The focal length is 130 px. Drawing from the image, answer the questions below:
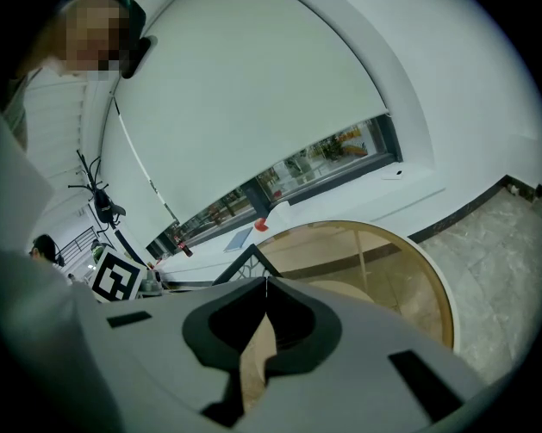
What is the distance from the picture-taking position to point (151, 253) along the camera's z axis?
2026 millimetres

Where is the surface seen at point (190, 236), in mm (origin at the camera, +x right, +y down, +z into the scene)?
(-1027, 253, 1486)

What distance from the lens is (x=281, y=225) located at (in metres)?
0.67

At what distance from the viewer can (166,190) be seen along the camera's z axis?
0.93 meters

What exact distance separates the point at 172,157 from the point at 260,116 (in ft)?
2.30

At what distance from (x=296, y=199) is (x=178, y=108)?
38.73 inches

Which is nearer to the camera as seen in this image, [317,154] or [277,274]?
[277,274]

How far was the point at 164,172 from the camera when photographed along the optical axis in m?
0.85

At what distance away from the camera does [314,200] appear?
2.409 ft

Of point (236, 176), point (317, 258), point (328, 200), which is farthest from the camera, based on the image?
point (236, 176)

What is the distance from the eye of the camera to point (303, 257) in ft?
1.52

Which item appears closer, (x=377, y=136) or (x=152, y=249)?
(x=377, y=136)

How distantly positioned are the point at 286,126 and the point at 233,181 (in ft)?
1.40

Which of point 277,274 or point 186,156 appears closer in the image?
point 277,274

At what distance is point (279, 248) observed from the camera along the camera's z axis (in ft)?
1.63

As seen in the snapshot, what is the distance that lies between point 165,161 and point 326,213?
3.781 ft

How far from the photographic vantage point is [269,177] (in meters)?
1.05

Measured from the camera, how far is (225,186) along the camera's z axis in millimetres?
780

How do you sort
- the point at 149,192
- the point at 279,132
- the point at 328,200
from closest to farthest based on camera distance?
the point at 279,132 → the point at 328,200 → the point at 149,192

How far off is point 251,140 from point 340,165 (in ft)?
2.21

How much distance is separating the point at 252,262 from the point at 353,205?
47.2 cm

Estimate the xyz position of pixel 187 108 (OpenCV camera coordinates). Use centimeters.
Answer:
(-50.9, -66.6, 57.3)

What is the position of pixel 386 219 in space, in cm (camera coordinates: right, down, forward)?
(49.9, 1.1, 45.7)
